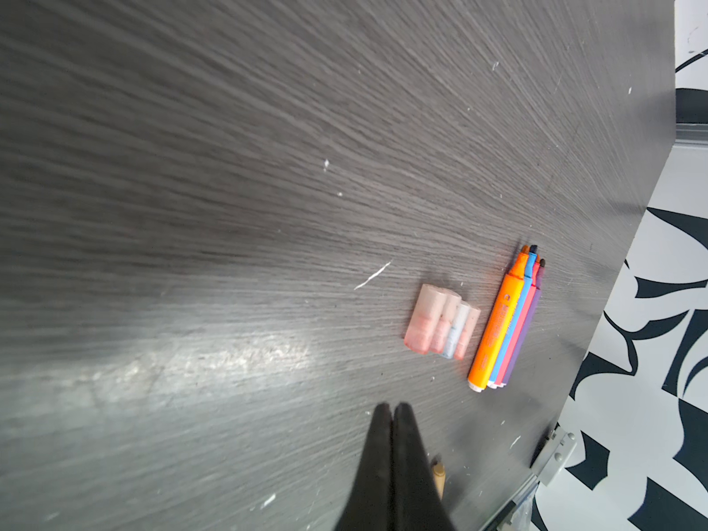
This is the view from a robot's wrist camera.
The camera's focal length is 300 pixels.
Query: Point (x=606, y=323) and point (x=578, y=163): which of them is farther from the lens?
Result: point (x=606, y=323)
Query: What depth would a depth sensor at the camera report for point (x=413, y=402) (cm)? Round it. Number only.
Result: 21
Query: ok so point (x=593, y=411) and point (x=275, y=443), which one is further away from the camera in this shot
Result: point (x=593, y=411)
